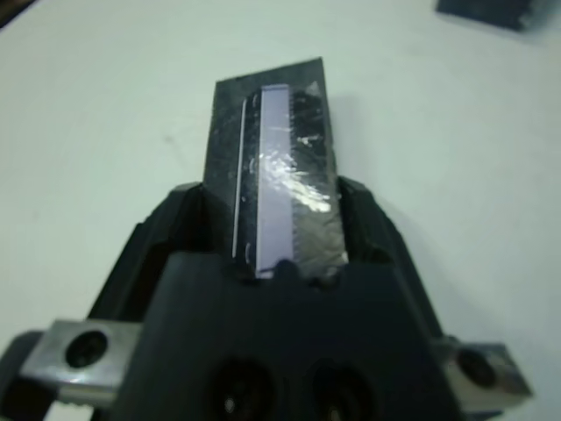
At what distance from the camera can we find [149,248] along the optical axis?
2.84 inches

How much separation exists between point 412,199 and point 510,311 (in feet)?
0.187

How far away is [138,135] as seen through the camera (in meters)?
0.173

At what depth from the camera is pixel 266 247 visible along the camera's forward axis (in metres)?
0.089

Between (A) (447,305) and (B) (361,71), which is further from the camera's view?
(B) (361,71)

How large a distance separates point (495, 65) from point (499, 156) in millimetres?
60

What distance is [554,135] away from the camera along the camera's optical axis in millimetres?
119

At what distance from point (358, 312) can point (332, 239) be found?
0.125ft

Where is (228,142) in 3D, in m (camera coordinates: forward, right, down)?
(0.113, -0.016, -0.030)

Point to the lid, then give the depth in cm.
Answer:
(273, 167), 10.2 cm

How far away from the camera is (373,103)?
0.147 metres

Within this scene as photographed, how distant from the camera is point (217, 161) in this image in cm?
11.1

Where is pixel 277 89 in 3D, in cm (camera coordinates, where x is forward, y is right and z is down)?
(11.9, 0.6, -5.7)

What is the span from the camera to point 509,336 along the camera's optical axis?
0.095m

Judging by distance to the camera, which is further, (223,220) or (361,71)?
(361,71)

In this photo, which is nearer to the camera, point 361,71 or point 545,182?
point 545,182

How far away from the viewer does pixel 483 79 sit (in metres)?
0.138

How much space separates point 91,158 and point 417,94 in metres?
0.206
